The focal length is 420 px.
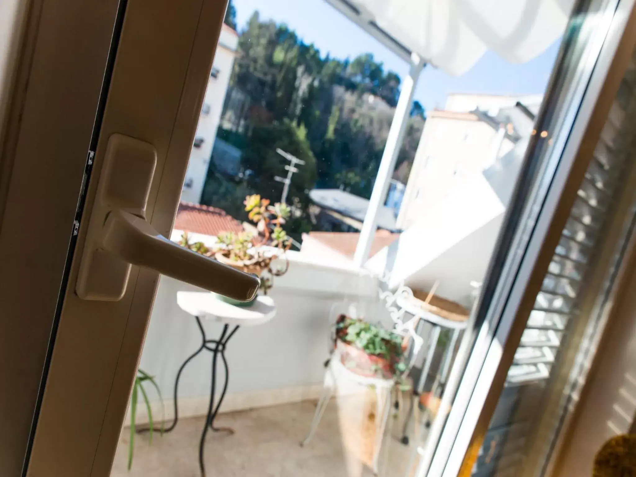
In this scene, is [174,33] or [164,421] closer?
[174,33]

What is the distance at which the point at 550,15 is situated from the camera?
3.38 feet

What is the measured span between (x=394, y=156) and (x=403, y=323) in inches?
20.6

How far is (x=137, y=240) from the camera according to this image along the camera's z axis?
270 millimetres

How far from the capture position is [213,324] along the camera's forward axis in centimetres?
117

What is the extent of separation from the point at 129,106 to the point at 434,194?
3.28 feet

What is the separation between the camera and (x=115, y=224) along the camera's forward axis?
0.92 ft

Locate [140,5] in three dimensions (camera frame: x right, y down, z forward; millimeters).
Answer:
(-118, -155, 280)

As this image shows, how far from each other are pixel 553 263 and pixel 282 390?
0.87m

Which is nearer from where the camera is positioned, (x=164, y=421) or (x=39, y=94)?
(x=39, y=94)

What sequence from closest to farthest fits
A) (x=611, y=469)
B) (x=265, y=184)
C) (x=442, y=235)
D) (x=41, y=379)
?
(x=41, y=379)
(x=265, y=184)
(x=611, y=469)
(x=442, y=235)

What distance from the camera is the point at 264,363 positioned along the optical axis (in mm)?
1286

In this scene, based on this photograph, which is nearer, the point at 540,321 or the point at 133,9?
the point at 133,9

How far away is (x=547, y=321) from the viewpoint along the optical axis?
109cm

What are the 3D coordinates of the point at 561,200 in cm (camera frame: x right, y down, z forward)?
(50, -8, 87)

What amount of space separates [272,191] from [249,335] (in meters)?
0.58

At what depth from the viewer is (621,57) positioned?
85 centimetres

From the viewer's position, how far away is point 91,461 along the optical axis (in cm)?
35

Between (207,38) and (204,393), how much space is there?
1.06 m

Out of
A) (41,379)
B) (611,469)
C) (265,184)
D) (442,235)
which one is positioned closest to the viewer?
(41,379)

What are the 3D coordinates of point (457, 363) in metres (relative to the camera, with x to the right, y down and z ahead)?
(0.35, 0.32, 1.07)

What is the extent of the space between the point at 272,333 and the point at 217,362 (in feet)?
0.59

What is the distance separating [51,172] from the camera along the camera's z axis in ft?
0.92
